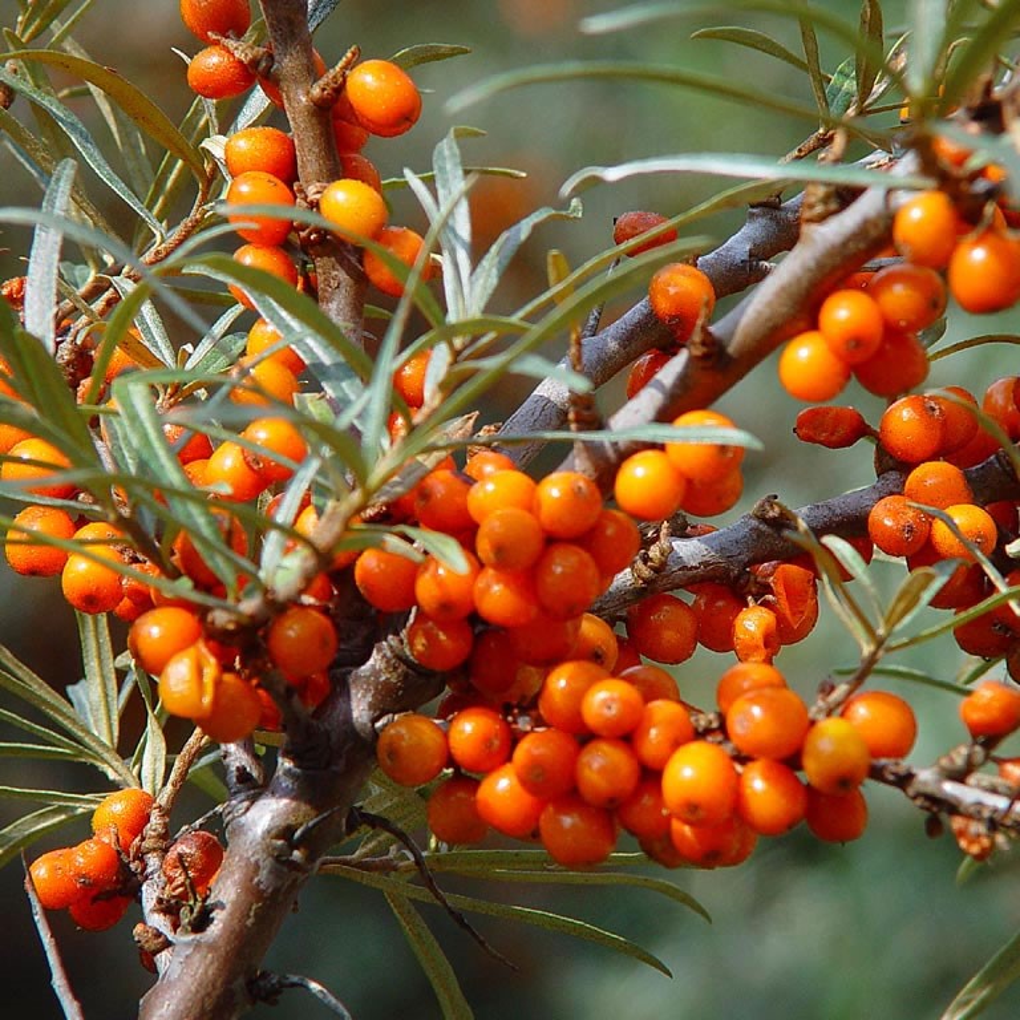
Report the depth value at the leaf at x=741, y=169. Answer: 17.9 centimeters
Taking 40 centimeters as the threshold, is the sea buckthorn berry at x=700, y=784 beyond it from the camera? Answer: No
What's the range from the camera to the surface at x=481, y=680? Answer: 20.3 centimeters
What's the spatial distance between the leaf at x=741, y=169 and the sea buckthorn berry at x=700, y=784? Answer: 5.7 centimeters
